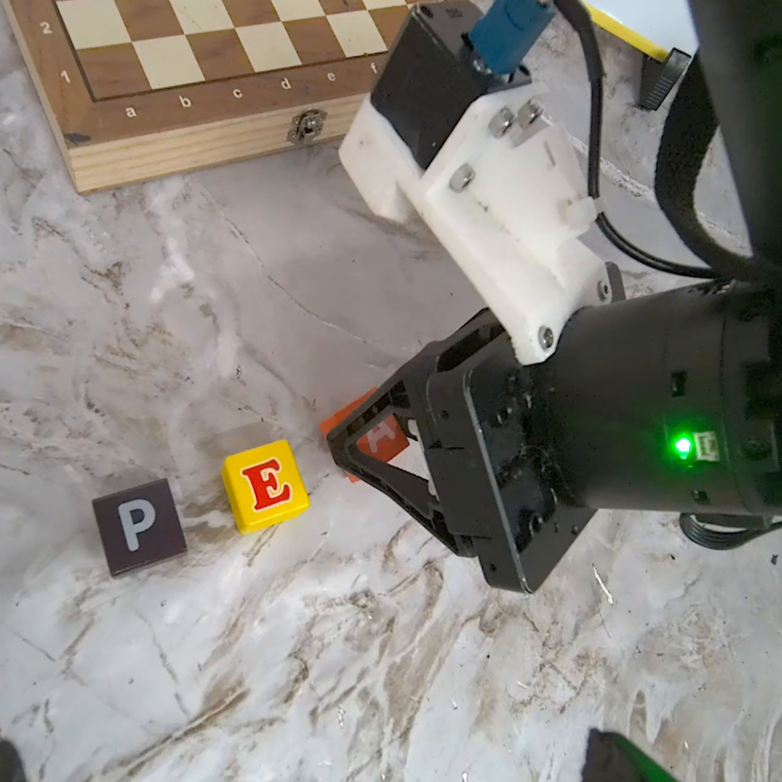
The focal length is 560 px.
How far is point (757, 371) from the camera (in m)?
0.119
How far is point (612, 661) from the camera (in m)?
0.266
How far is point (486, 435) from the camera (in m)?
0.145
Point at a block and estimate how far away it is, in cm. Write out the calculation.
Location: (267, 494)
Edges: (252, 450), (276, 523)
Size in the image = sqrt((276 - 252)^2 + (523 - 450)^2) = 77 px
True size ≈ 3.0 cm
Depth = focal length * true size / size in the image = 560 * 3.0 / 77 = 21.8 cm
